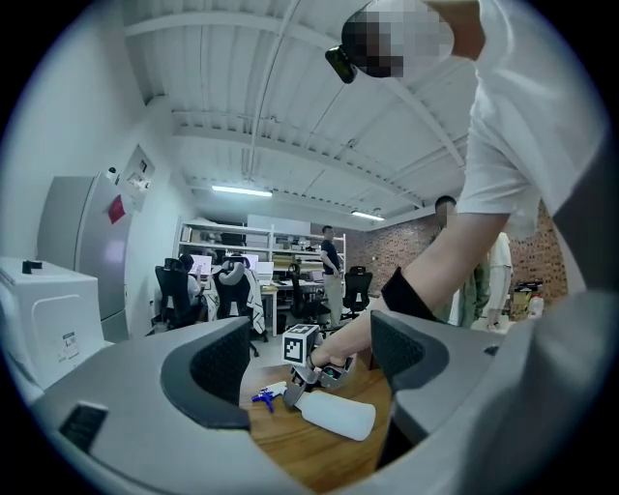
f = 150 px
What's the distance from my viewpoint to the surface at (289, 161), in centimetres? No need to be exact. Don't use digits.
Two hundred twenty-seven centimetres
What's the distance from my viewpoint to the surface at (321, 205), in centimetres? No need to be exact. Don't use digits.
Three hundred sixty-six centimetres
What's the distance from my viewpoint to the surface at (427, 168), in centimetres? No need to be exact. Don't use digits.
Two hundred seven centimetres
What's the distance from my viewpoint to the surface at (278, 193), in centimetres? No need to be exact. Don't use digits.
Three hundred twenty-one centimetres
What's the distance from my viewpoint to the surface at (397, 141), in centimetres? No need to be exact. Don't use digits.
One hundred sixty-six centimetres
What's the distance from my viewpoint to the surface at (410, 173), in centimetres? No need to be exact. Don't use digits.
Two hundred thirty centimetres
